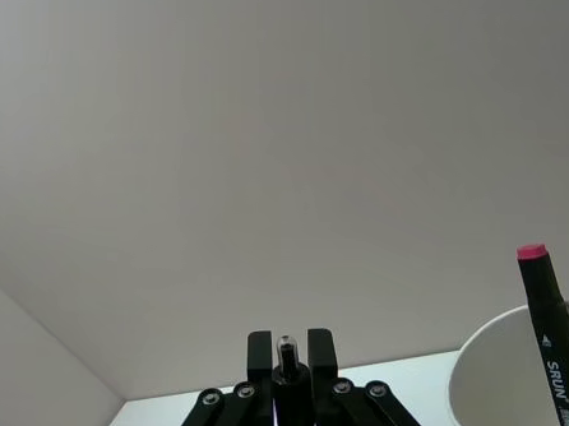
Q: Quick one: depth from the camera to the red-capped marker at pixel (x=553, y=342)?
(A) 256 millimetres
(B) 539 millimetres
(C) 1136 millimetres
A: A
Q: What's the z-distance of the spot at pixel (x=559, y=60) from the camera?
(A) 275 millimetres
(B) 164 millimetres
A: A
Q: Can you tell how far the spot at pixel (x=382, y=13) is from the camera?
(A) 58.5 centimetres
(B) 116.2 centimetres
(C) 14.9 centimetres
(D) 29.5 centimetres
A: D
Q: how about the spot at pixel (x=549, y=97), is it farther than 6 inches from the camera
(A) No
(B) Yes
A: B
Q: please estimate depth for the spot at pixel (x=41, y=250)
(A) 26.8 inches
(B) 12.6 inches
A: A
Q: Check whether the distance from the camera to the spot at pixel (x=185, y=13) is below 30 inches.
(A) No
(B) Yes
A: B
